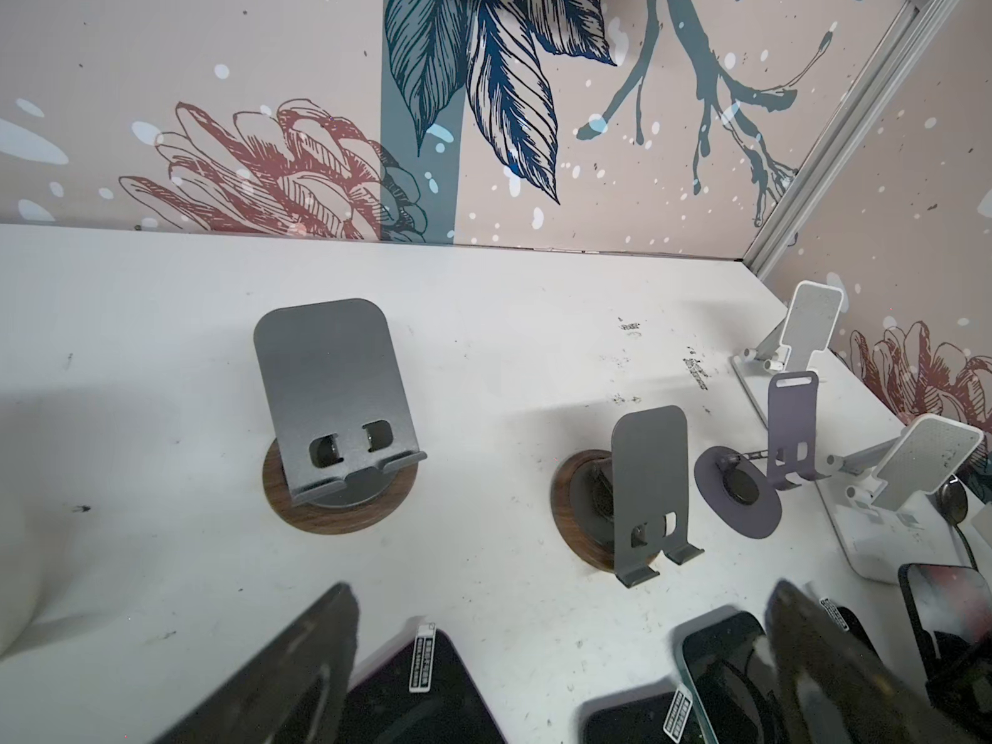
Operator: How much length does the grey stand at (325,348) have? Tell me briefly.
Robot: It comes to about 120 mm.
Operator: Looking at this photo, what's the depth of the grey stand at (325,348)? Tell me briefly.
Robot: The depth is 243 mm.
